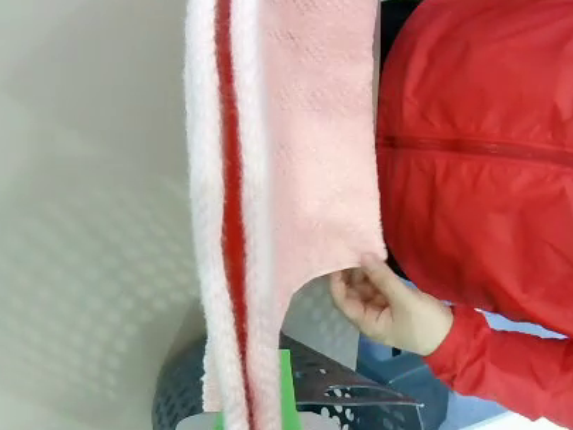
What distance separates the spot at (61, 33) from the camera? Approximately 42.6 centimeters.
please estimate depth for the spot at (37, 341) Approximately 45.9 centimeters.
Next: the spot at (435, 202) or the spot at (61, 31), which is closer to the camera? The spot at (61, 31).
Please report the distance between the lens and the spot at (464, 161). Approximately 48.1 centimeters.
What is the distance between the camera and the spot at (152, 406)? Approximately 51.8 centimeters.
Could you work out the distance between the spot at (435, 202) and the spot at (61, 33)? Approximately 40.7 centimeters.
Measure how far the spot at (37, 341) and the spot at (55, 323) are from each other. Approximately 2.8 centimeters.
What is the depth value of the spot at (55, 323)? Approximately 46.5 centimeters.
